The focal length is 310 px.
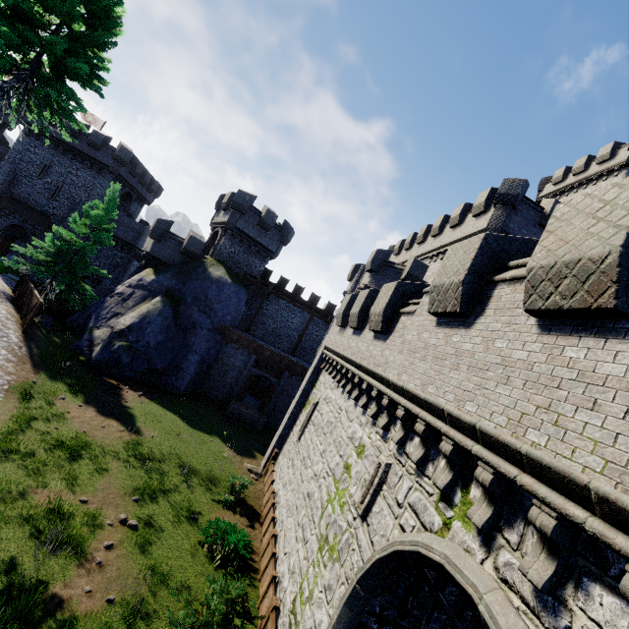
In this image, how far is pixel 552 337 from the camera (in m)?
4.50

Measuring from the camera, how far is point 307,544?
31.3ft

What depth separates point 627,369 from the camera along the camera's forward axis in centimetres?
343

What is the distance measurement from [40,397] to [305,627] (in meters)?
15.1

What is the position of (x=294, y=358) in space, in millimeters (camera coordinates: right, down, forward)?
(-1895, 4113, 29578)

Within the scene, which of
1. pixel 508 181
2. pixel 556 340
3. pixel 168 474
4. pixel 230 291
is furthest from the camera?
pixel 230 291

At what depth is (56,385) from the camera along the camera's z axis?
646 inches

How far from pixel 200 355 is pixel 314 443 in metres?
14.5

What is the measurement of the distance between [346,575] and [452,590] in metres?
2.20

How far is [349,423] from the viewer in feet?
36.6

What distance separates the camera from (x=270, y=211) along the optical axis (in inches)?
1182

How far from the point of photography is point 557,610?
133 inches

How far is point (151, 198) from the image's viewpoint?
4456cm

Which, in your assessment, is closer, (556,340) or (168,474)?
(556,340)

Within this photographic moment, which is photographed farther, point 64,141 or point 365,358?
point 64,141

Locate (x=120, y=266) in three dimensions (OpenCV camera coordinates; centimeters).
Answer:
(-2232, -548, 3616)

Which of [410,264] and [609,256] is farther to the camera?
[410,264]

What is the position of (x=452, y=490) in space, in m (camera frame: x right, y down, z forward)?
(2.39, 3.06, 5.45)

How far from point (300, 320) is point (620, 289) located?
30676 mm

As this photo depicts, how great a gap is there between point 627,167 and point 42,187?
58618 millimetres

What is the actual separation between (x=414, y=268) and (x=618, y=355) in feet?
69.7

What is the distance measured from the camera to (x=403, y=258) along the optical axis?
113 feet

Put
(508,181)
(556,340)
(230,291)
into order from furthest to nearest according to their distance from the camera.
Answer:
(230,291), (508,181), (556,340)
